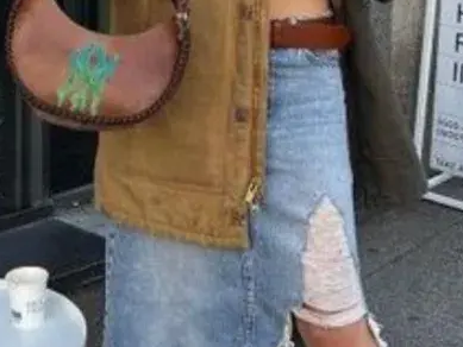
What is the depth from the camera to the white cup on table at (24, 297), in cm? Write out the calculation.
Edges: (26, 266), (26, 329)
Actual size across the view ≈ 12.4 cm
Apparent size = 329 − 266 = 63 px
Focal length ≈ 1270 px
Distance from the camera = focal length × actual size / apparent size = 1270 × 12.4 / 63 = 250.0 cm
